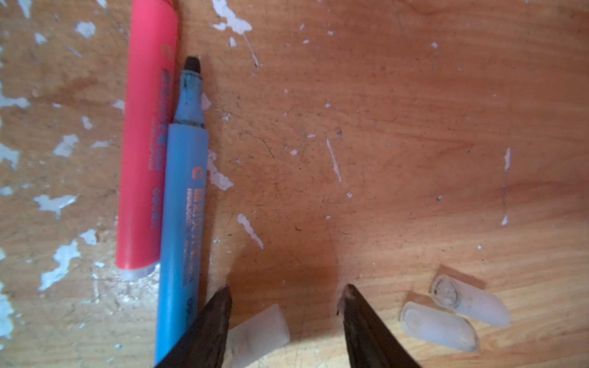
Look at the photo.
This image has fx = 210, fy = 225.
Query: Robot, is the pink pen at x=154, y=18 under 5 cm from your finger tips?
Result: nope
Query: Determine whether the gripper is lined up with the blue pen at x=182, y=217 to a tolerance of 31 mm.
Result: nope
